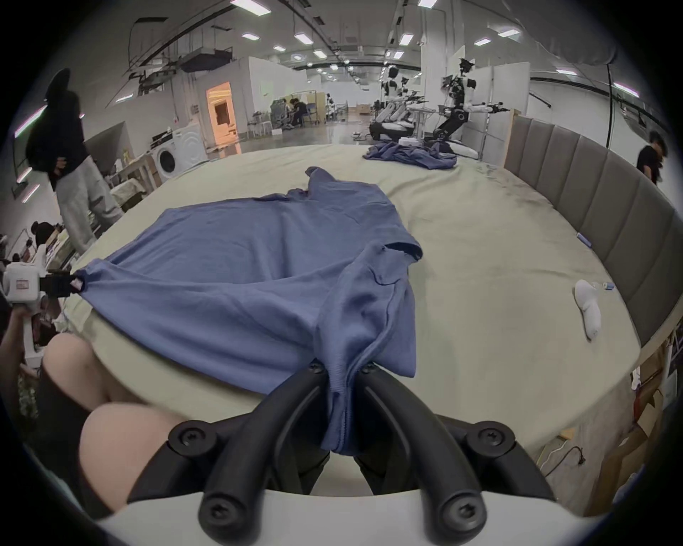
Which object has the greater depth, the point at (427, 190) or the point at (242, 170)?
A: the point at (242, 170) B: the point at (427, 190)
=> A
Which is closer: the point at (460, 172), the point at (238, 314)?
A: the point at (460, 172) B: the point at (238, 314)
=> B
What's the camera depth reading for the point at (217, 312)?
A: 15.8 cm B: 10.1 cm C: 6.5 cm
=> A
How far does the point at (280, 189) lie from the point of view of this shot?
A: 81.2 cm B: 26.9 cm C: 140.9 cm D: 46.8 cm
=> D
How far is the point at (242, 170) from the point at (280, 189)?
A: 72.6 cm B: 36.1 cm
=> B
